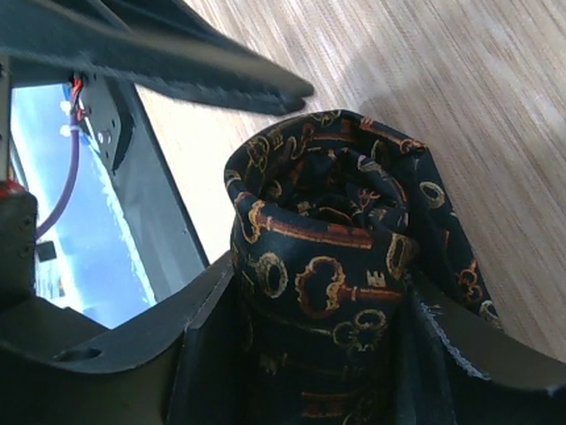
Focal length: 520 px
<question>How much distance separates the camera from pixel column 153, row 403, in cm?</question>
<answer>6.7 centimetres</answer>
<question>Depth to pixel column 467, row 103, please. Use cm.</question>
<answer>12.6 centimetres</answer>
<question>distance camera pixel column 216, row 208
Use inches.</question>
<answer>10.7 inches</answer>
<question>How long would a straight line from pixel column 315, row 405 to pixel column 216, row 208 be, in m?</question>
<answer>0.174 metres</answer>
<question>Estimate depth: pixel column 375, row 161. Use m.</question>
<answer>0.142 metres</answer>
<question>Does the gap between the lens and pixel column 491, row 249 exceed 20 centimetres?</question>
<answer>no</answer>
